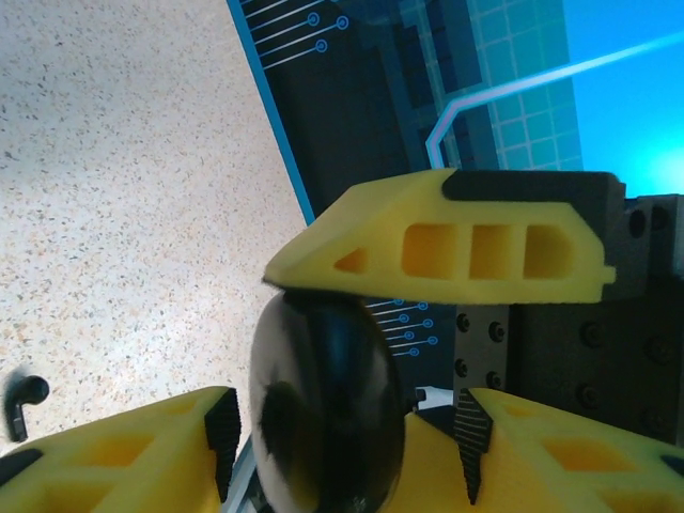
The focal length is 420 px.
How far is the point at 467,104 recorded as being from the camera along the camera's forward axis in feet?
1.933

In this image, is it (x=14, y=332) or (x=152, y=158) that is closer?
(x=14, y=332)

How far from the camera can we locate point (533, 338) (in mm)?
122

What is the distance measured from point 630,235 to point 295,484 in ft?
0.266

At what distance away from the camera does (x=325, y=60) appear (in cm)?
60.7

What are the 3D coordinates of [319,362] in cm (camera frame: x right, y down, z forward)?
(-0.4, 1.7, 6.8)

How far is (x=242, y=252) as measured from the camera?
0.453 meters

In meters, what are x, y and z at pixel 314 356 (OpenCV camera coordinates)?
(-0.004, 0.017, 0.069)

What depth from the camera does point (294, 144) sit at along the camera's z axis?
0.665 m

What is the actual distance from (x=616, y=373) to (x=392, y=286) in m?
0.064

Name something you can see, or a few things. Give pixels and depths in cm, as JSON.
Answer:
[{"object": "black earbud", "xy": [24, 401], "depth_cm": 21.5}, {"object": "round black charging case", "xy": [321, 410], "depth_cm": 6.6}]

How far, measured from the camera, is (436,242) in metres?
0.081

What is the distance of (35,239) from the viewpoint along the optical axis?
0.244 m

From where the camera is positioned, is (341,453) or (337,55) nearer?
(341,453)

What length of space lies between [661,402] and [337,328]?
7.5cm

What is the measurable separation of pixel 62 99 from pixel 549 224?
321 mm

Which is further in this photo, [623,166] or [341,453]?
[623,166]

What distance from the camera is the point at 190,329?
35.2cm
